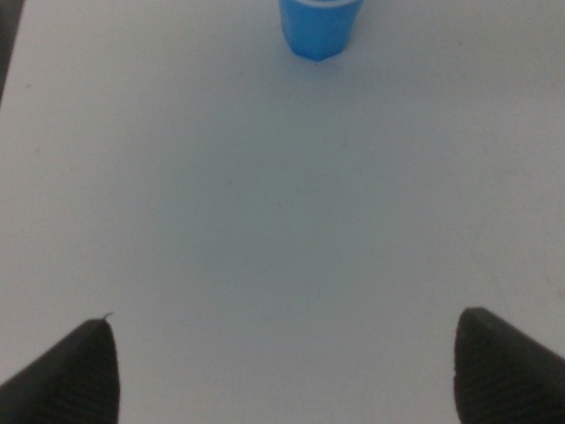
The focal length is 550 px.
lens-to-cup at pixel (320,20) distance:
349 mm.
point (402,121) or point (94,395) farther away:
Point (402,121).
point (94,395) to the cup at pixel (320,20) straight line:
296 mm.
depth to point (248,273):
358 mm.
